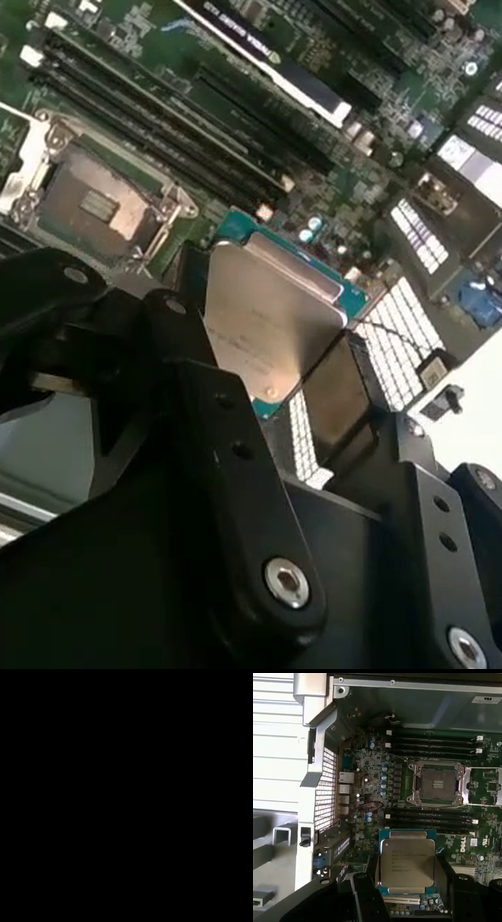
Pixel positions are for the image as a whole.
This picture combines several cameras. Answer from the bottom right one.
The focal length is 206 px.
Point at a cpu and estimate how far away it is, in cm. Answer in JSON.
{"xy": [408, 862], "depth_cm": 16.1}
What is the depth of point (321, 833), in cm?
26.9
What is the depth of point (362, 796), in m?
0.35
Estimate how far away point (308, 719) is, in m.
0.20
